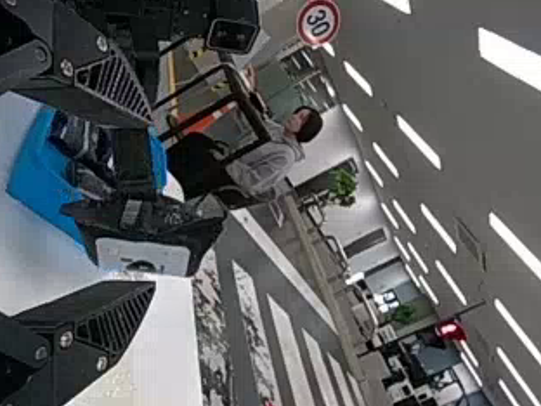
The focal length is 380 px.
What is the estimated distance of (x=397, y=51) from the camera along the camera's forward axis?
4864 mm

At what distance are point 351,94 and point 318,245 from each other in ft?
10.835

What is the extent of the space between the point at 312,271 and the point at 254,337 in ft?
13.794

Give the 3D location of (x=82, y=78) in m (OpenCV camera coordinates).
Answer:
(-0.080, -0.053, 0.161)

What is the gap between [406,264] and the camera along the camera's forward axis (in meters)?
8.865

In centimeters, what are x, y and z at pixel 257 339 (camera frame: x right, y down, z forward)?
(-10.5, 112.3, 310.8)

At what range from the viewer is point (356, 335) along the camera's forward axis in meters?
7.211

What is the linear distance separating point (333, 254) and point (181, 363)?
753.6 cm

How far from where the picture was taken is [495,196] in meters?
4.232

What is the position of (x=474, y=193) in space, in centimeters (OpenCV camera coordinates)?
(263.0, -12.3, 476.2)

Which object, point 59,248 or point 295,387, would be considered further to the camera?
point 295,387

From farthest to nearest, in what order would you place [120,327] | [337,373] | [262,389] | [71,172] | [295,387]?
[337,373], [295,387], [262,389], [71,172], [120,327]

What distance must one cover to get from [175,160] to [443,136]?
3.825m

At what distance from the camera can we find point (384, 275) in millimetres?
8835

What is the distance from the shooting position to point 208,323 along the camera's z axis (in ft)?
8.118

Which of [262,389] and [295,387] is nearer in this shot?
[262,389]

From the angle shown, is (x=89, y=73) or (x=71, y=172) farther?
(x=71, y=172)

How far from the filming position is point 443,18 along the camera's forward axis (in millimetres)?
3500

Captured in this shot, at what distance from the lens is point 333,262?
8000mm

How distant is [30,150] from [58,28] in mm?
366

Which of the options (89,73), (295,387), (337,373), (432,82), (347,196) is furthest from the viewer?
(347,196)

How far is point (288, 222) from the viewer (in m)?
7.406

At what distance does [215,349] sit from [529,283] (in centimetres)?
418.0
